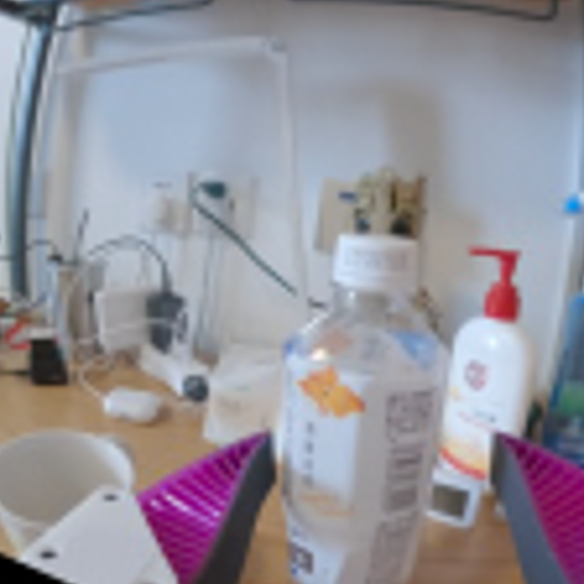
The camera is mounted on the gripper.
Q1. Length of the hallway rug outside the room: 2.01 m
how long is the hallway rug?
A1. The hallway rug is 2.01 m long.

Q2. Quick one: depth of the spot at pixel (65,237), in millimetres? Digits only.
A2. 677

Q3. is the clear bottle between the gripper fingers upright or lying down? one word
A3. upright

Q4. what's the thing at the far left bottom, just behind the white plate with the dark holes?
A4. a white cup

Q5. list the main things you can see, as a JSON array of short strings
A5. ["clear plastic bottle", "white pump bottle with red top", "white cup", "purple and grey gripper fingers", "cables", "wall outlets", "wooden surface"]

